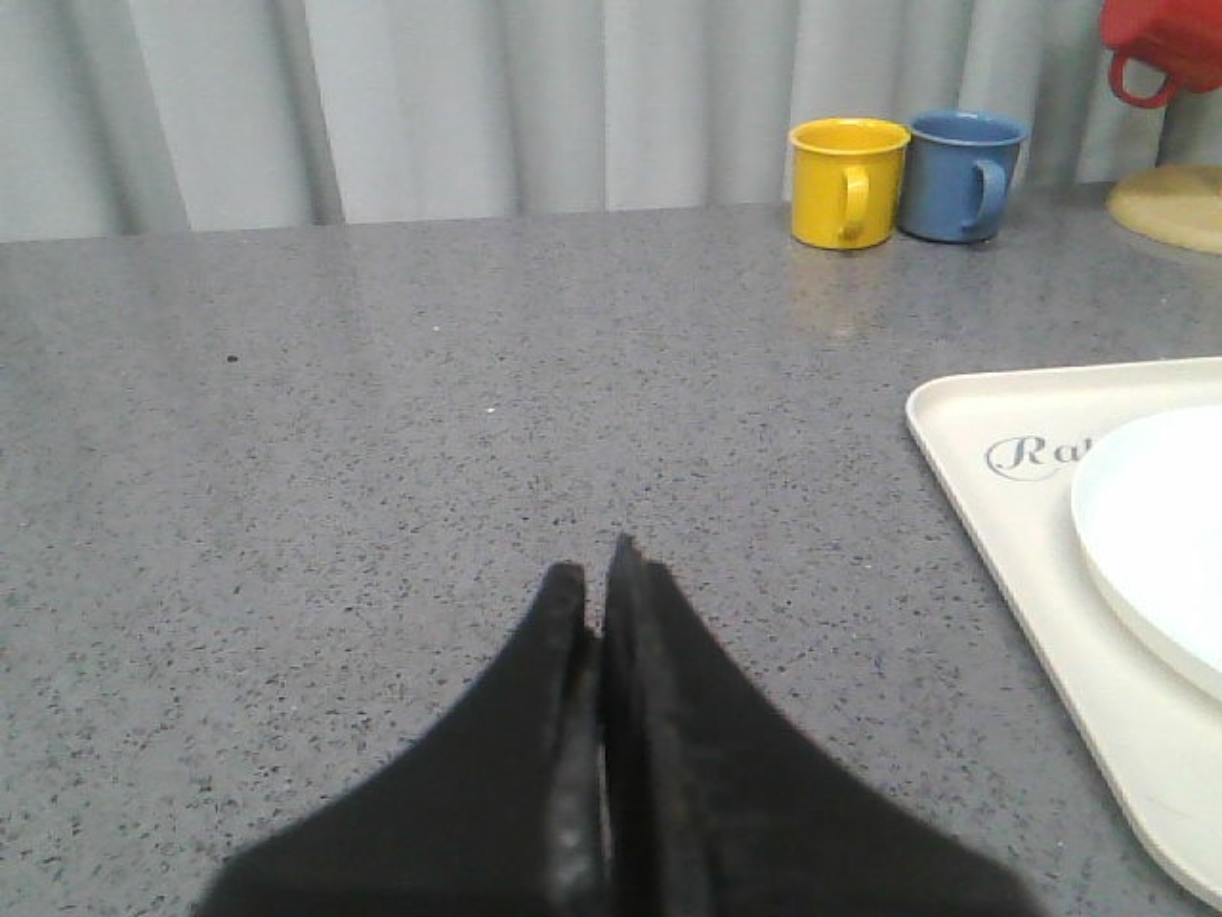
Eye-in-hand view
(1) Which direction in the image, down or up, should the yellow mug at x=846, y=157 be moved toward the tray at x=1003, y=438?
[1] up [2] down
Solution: 2
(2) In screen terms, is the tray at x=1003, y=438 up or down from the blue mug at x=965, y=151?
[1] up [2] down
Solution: 2
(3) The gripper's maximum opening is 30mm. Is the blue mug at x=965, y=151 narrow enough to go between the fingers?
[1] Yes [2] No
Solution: 2
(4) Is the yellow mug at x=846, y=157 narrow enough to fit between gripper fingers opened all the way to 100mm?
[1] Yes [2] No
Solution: 1
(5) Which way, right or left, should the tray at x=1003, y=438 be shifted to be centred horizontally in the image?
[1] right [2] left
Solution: 2
